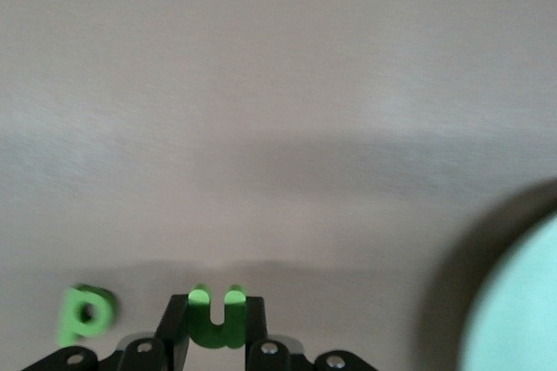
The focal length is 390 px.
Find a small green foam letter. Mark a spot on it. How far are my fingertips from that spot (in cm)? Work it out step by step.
Where the fingertips would meet: at (216, 329), depth ≈ 16.4 cm
Small green foam letter: at (88, 313), depth ≈ 20.3 cm
Forward = object depth − fingertip depth = 20.3 − 16.4 = 3.9 cm
Right of the fingertips ≈ -7.0 cm
Down from the fingertips ≈ 0.6 cm
Total distance = √(forward² + right² + down²) = √(3.9² + (-7.0)² + 0.6²) = 8.0 cm
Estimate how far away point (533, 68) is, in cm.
19.7
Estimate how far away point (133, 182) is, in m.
0.200
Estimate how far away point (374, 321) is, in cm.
20.7
